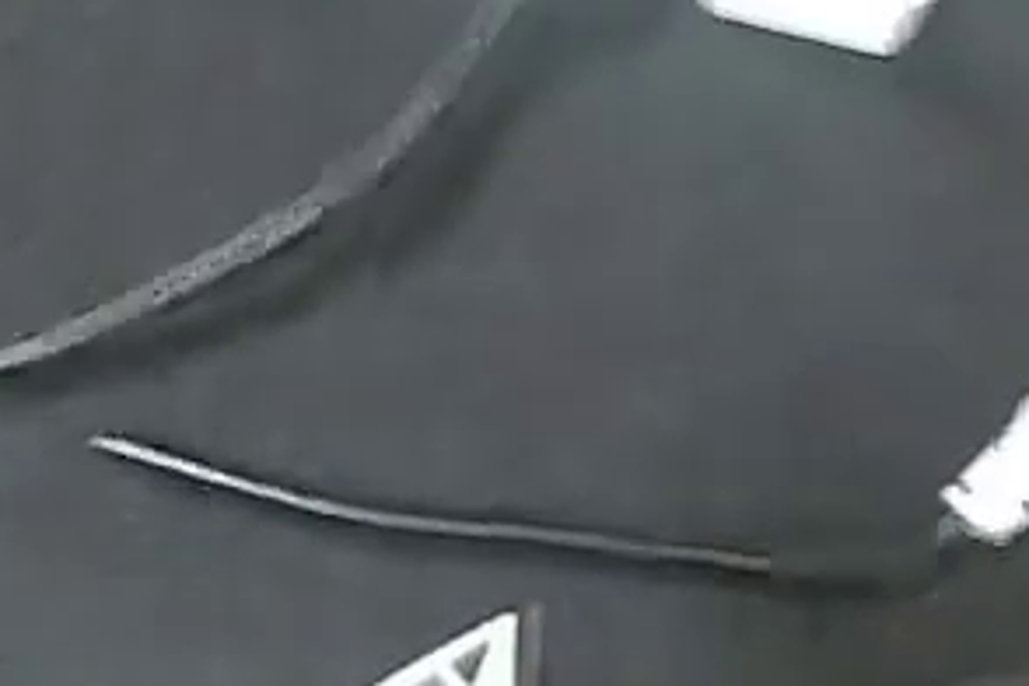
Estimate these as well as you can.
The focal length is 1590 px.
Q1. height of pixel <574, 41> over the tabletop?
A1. about 0 millimetres

